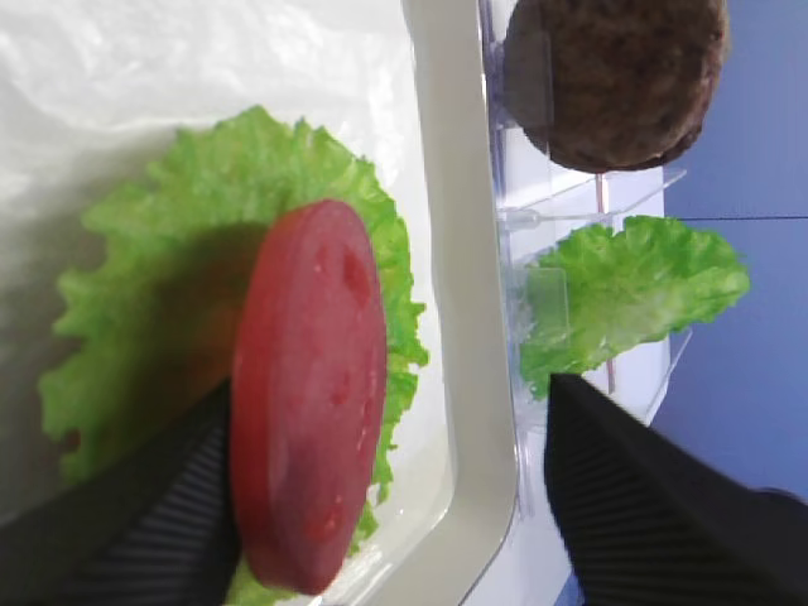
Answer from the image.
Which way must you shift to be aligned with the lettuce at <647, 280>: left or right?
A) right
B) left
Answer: A)
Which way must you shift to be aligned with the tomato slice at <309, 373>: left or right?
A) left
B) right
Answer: A)
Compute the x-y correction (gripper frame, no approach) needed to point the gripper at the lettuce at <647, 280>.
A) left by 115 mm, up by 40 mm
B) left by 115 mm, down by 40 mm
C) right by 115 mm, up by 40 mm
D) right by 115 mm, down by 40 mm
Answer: D)
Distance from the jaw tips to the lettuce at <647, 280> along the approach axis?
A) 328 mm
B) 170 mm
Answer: B)
